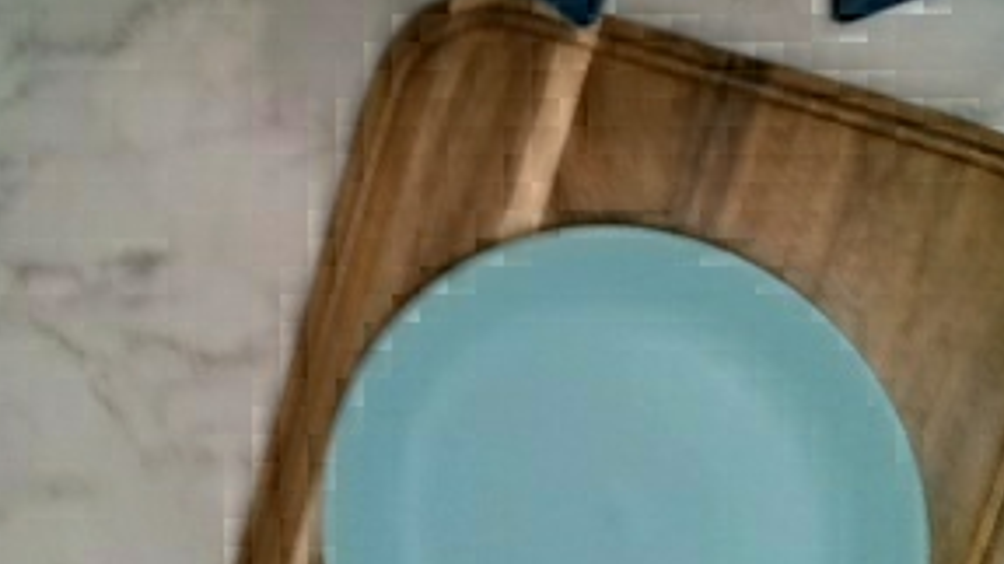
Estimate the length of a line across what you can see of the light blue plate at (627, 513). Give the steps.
Actual size ≈ 24.4 cm
Opposite edges: (330, 471), (914, 471)
Apparent size = 914 − 330 = 584 px
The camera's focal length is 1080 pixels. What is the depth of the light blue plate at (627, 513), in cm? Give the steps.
Distance = focal length × actual size ÷ apparent size = 1080 × 24.4 ÷ 584 = 45.1 cm
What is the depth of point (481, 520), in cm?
47.6
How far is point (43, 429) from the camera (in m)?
0.526
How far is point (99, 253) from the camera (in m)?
0.518
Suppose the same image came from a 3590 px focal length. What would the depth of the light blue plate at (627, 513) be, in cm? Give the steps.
Distance = focal length × actual size ÷ apparent size = 3590 × 24.4 ÷ 584 = 150.0 cm
